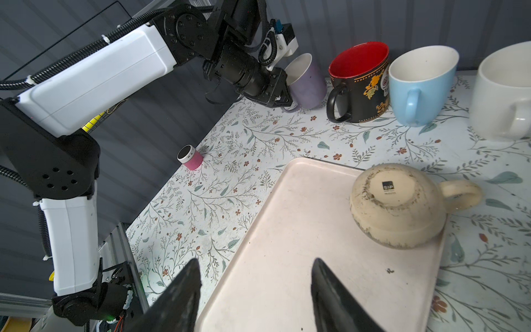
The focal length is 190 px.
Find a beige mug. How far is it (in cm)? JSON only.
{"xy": [397, 206], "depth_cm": 20.6}
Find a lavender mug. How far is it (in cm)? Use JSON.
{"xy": [306, 83], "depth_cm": 40.0}
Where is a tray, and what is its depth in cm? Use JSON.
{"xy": [287, 258], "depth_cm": 31.7}
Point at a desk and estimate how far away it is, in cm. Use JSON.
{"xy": [229, 178], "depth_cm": 51.4}
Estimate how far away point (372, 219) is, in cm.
21.8
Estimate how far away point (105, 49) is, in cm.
22.6
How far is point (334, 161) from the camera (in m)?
0.388
